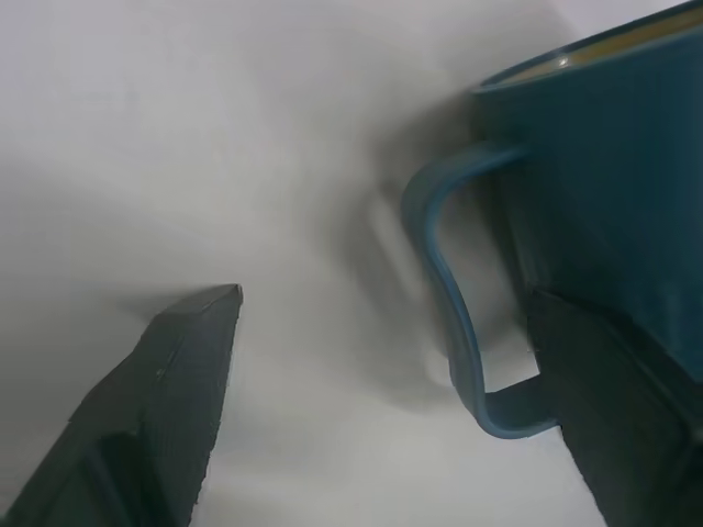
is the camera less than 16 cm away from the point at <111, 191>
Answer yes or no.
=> Yes
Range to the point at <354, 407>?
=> 0.127 m
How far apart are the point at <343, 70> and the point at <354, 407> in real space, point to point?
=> 0.093 m
